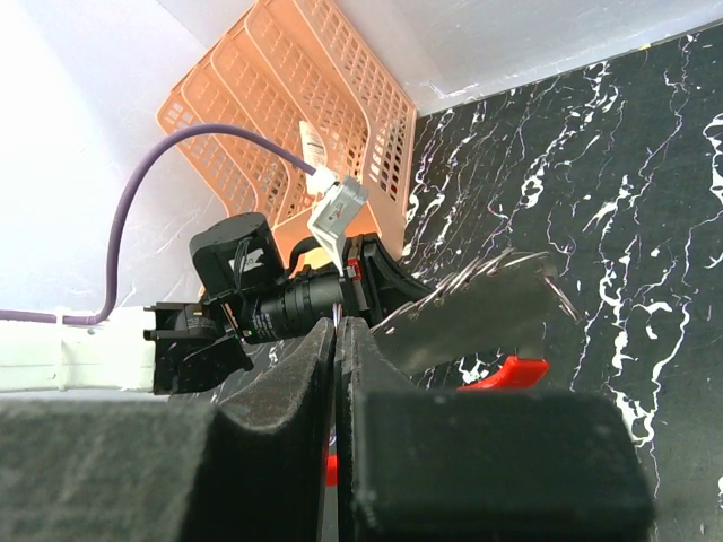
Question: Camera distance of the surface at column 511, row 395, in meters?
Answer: 0.035 m

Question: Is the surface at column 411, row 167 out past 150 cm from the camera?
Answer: No

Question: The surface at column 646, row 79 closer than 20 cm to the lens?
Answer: No

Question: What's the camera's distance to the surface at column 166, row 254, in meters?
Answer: 0.793 m

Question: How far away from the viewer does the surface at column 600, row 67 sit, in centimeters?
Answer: 49.0 cm

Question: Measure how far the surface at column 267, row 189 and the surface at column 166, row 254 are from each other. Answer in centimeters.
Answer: 22.4 cm

